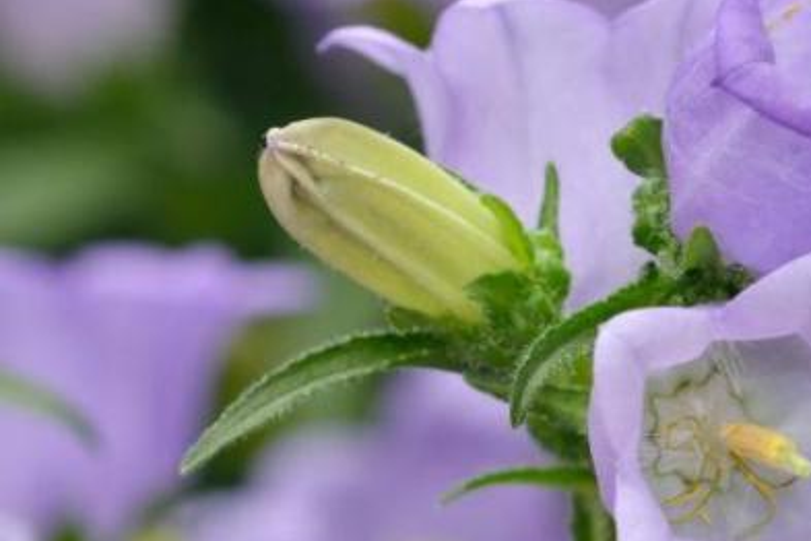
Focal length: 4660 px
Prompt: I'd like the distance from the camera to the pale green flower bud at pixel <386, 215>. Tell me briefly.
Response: Roughly 18.8 in from the viewpoint.

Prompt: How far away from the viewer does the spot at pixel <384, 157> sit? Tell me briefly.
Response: Around 19.0 in.

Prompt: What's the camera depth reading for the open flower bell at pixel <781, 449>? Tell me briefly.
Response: The depth is 18.7 in.

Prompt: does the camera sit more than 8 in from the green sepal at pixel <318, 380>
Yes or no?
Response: yes

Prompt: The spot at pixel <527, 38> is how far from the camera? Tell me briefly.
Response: Roughly 20.1 in from the viewpoint.

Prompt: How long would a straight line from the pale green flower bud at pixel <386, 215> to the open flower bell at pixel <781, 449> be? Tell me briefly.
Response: About 1.9 in.

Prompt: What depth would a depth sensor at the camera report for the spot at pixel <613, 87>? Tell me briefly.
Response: The spot at pixel <613, 87> sits about 20.2 in away.

